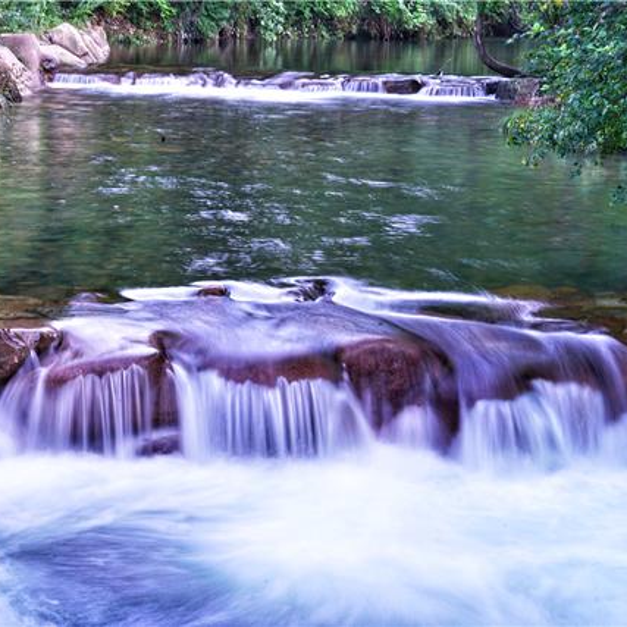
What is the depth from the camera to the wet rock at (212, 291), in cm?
902.3
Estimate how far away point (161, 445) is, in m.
7.598
